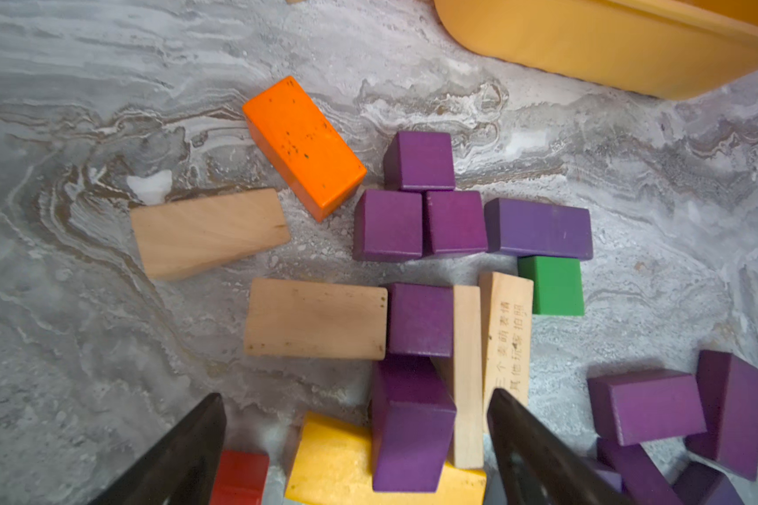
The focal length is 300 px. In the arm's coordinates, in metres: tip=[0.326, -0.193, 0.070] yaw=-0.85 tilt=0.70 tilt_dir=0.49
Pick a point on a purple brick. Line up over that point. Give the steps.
Purple brick: at (412, 419)
Going straight down, the gripper lands at: (336, 366)
Offset right in the picture ≈ 0.026 m
Offset up in the picture ≈ -0.014 m
Picture right, in the arm's axes = (cos(yaw), sin(yaw)) = (cos(-0.85), sin(-0.85)) = (0.660, -0.751)
Picture up, in the arm's axes = (-sin(yaw), cos(yaw)) = (0.751, 0.660)
Move = offset right · picture right + offset up · picture up = 0.026 · (0.660, -0.751) + (-0.014) · (0.751, 0.660) = (0.007, -0.029) m
New position = tip + move = (0.326, -0.193) + (0.007, -0.029) = (0.333, -0.222) m
Length of the move = √(0.007² + (-0.029)²) = 0.030 m
Lined up before moving (within 0.02 m)? 0.030 ≥ 0.02, so no
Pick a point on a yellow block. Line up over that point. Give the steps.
Yellow block: at (330, 478)
Going straight down, the gripper lands at: (336, 366)
Offset right in the picture ≈ -0.004 m
Offset up in the picture ≈ -0.041 m
Picture right, in the arm's axes = (cos(yaw), sin(yaw)) = (cos(-0.85), sin(-0.85)) = (0.660, -0.751)
Picture up, in the arm's axes = (-sin(yaw), cos(yaw)) = (0.751, 0.660)
Move = offset right · picture right + offset up · picture up = -0.004 · (0.660, -0.751) + (-0.041) · (0.751, 0.660) = (-0.033, -0.024) m
New position = tip + move = (0.326, -0.193) + (-0.033, -0.024) = (0.293, -0.217) m
Length of the move = √((-0.033)² + (-0.024)²) = 0.041 m
Lined up before moving (within 0.02 m)? 0.041 ≥ 0.02, so no
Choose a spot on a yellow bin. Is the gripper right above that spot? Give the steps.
Yellow bin: at (667, 38)
Going straight down, the gripper lands at: (336, 366)
Offset right in the picture ≈ 0.174 m
Offset up in the picture ≈ 0.162 m
Picture right, in the arm's axes = (cos(yaw), sin(yaw)) = (cos(-0.85), sin(-0.85)) = (0.660, -0.751)
Picture up, in the arm's axes = (-sin(yaw), cos(yaw)) = (0.751, 0.660)
Move = offset right · picture right + offset up · picture up = 0.174 · (0.660, -0.751) + 0.162 · (0.751, 0.660) = (0.237, -0.024) m
New position = tip + move = (0.326, -0.193) + (0.237, -0.024) = (0.563, -0.217) m
Length of the move = √(0.237² + (-0.024)²) = 0.238 m
Lined up (within 0.02 m)? 0.238 ≥ 0.02, so no
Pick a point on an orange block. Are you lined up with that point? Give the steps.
Orange block: at (298, 140)
Going straight down, the gripper lands at: (336, 366)
Offset right in the picture ≈ -0.023 m
Offset up in the picture ≈ 0.100 m
Picture right, in the arm's axes = (cos(yaw), sin(yaw)) = (cos(-0.85), sin(-0.85)) = (0.660, -0.751)
Picture up, in the arm's axes = (-sin(yaw), cos(yaw)) = (0.751, 0.660)
Move = offset right · picture right + offset up · picture up = -0.023 · (0.660, -0.751) + 0.100 · (0.751, 0.660) = (0.060, 0.083) m
New position = tip + move = (0.326, -0.193) + (0.060, 0.083) = (0.386, -0.110) m
Length of the move = √(0.060² + 0.083²) = 0.102 m
Lined up (within 0.02 m)? 0.102 ≥ 0.02, so no
